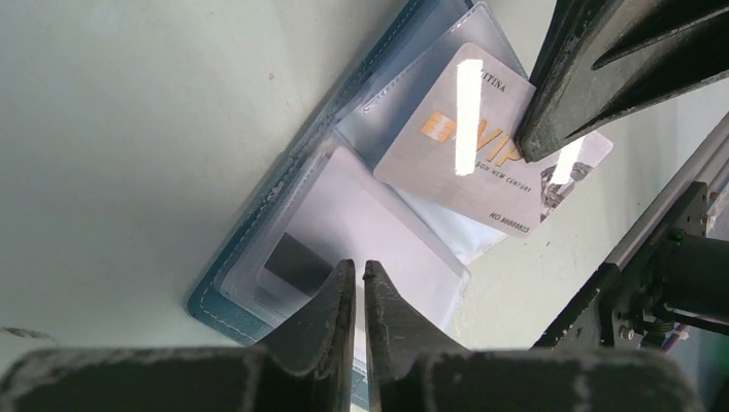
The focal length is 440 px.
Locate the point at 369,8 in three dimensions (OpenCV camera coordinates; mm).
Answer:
(2, -71, 161)

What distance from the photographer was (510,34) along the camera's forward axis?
21.3 centimetres

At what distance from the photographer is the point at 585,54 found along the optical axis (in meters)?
0.137

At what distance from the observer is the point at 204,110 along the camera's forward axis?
0.422ft

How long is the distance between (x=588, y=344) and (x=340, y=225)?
0.826ft

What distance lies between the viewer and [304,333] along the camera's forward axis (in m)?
0.085

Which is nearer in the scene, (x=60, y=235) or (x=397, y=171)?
(x=60, y=235)

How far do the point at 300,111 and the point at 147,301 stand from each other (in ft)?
0.246

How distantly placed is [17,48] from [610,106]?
17.3 centimetres

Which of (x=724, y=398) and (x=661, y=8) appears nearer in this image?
(x=661, y=8)

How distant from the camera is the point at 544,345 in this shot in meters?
0.279

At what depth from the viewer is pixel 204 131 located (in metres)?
0.129

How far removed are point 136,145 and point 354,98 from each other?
7.4 cm

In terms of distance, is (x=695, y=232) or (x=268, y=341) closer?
(x=268, y=341)

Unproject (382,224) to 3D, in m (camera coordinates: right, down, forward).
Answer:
(0.006, 0.007, 0.164)

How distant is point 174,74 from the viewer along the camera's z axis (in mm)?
123

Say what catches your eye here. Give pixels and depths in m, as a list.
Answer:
- silver credit card (459,138): 0.155 m
- pale sleeve (377,228): 0.163 m

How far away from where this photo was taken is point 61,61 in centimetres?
10.6
